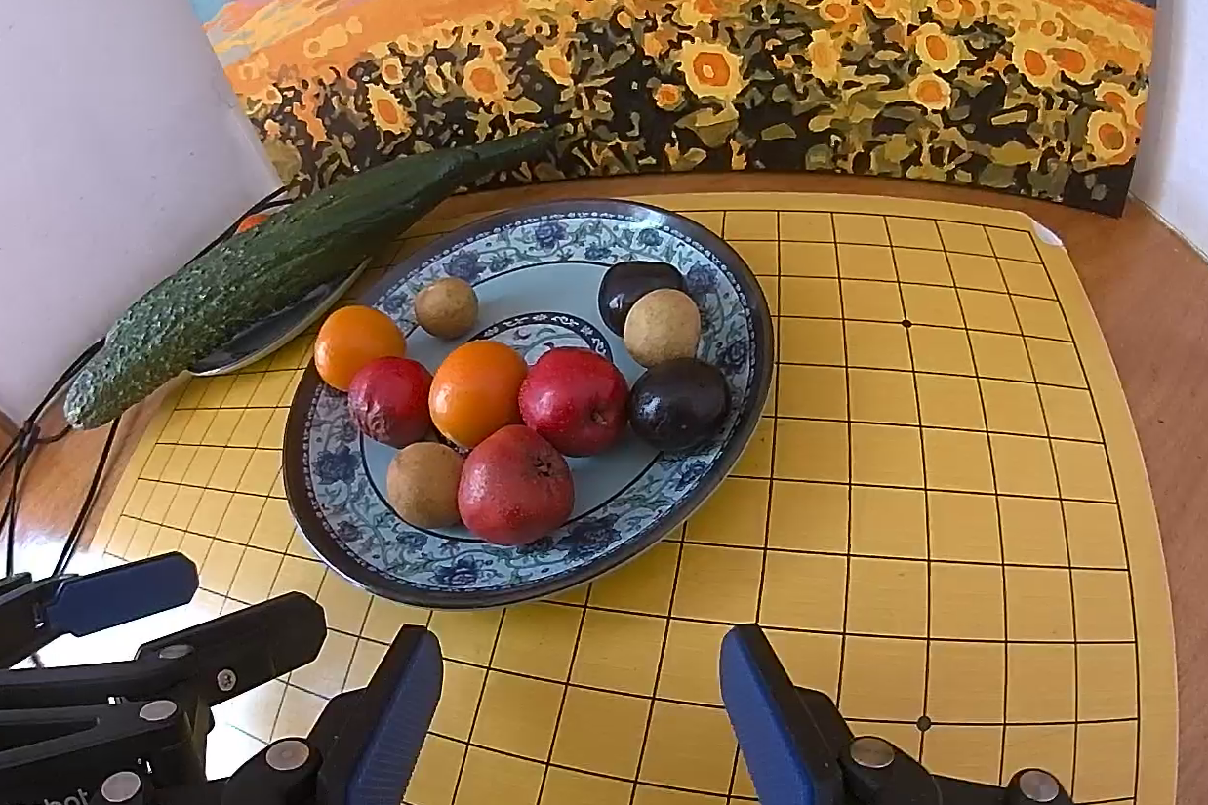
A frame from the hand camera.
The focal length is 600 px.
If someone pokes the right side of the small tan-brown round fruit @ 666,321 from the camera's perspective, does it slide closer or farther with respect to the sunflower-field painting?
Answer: Farther
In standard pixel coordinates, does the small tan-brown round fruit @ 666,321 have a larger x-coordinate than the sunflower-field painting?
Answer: No
